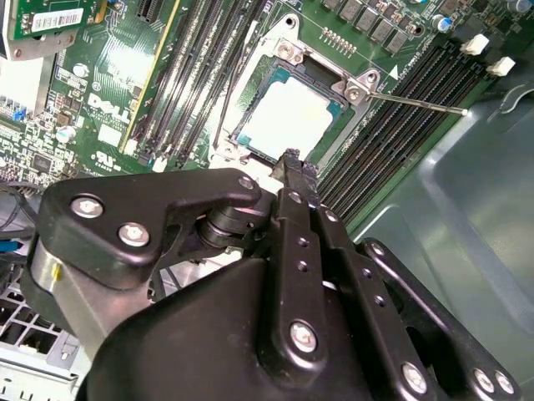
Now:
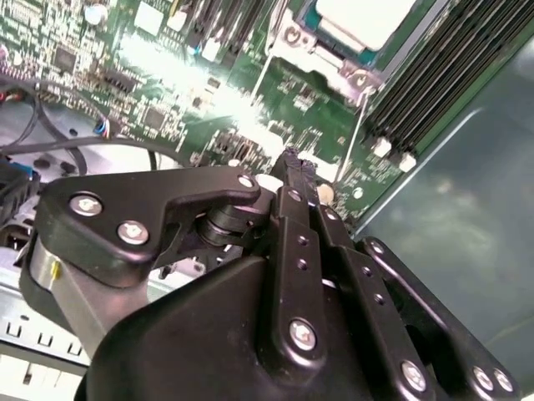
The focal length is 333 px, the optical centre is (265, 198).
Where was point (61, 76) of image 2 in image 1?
[39, 175]
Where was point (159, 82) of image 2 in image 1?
hidden
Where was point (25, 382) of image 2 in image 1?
out of view
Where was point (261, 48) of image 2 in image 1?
[205, 156]
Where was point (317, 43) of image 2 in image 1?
[250, 156]
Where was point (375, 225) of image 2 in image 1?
hidden
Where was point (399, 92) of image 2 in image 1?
[324, 189]
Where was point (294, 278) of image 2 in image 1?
on the gripper
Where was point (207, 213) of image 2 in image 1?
on the gripper
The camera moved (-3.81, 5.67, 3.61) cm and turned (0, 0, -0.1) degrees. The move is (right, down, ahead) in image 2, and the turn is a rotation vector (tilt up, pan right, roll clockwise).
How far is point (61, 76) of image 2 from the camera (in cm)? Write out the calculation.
Same point in image 1: (39, 175)
Lens distortion: small
Corrected for the turn = (39, 175) rotated by (0, 0, 0.1) degrees = (39, 175)
Disparity in y = 175 - 76 = 99 px
Pixels from centre = 175 - 198 = -23 px
Depth = (focal length * move down - pixels from centre * move ahead) / disparity = (333 * 5.67 - (-23) * 3.61) / 99 = (1888.11 - (-83.03)) / 99 = 1971.14 / 99 = 19.9 cm
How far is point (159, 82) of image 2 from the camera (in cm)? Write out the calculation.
Same point in image 1: hidden, so can't triangulate
Estimated depth ~ 19.9 cm
